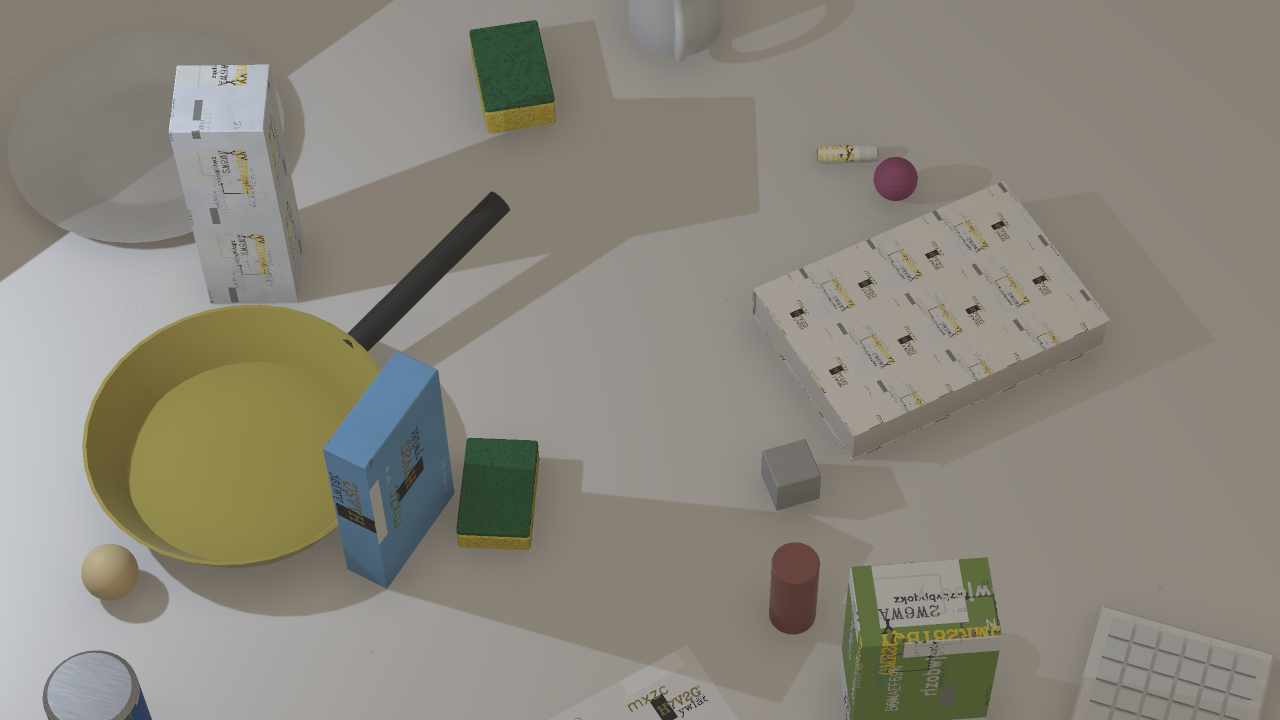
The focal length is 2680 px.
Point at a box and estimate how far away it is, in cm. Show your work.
Location: (390, 469)
Edge pixels: (341, 538), (441, 396)
Size in pixels = √((441 - 341)² + (538 - 396)²) = 174 px
True size ≈ 13.3 cm
Depth = focal length · true size / size in pixels = 2680 · 13.3 / 174 = 204.9 cm
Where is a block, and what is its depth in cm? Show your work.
Location: (790, 474)
Edge pixels: (782, 445), (799, 503)
Size in pixels = √((799 - 782)² + (503 - 445)²) = 60 px
True size ≈ 4.7 cm
Depth = focal length · true size / size in pixels = 2680 · 4.7 / 60 = 209.9 cm
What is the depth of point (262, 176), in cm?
204.9
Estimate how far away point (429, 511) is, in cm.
204.3
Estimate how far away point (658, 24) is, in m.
2.301
